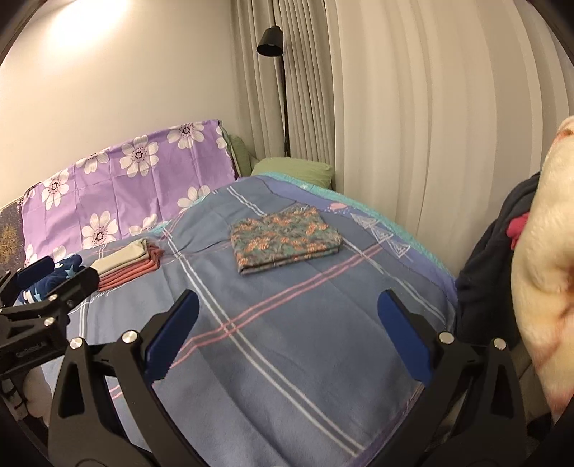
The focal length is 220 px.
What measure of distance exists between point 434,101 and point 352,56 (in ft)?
1.252

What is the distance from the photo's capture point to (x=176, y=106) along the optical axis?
3.938 ft

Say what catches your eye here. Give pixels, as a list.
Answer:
- pink scrap (517,229)
- cream plush bulk (545,280)

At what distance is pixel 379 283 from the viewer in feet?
1.206

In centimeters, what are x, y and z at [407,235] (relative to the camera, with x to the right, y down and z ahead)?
(33.2, 1.7, 54.7)

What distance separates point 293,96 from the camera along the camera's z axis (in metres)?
1.093

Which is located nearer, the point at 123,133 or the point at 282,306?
the point at 282,306

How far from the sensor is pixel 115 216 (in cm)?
89.7

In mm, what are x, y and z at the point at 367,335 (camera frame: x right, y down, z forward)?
(113, 150, 271)

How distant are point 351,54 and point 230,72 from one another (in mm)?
1146

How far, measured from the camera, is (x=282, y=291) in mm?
347

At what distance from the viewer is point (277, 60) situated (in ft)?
3.466

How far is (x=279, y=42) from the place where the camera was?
2.534 ft

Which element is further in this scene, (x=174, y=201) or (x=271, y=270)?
(x=174, y=201)

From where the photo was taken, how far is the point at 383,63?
2.016ft

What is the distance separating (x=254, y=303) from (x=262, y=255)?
0.115m

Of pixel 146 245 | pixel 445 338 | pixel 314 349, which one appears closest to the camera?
pixel 445 338

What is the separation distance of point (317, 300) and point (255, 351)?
130 millimetres
